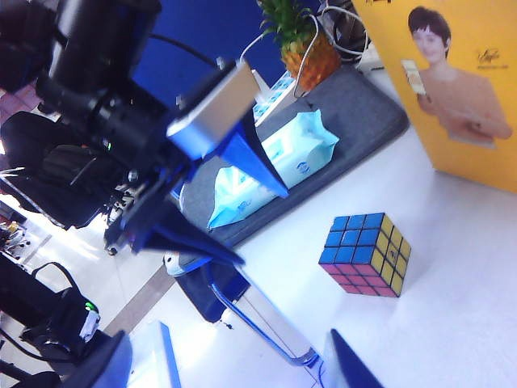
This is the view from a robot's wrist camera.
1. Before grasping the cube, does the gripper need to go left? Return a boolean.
false
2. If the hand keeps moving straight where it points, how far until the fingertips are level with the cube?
Around 0.189 m to go.
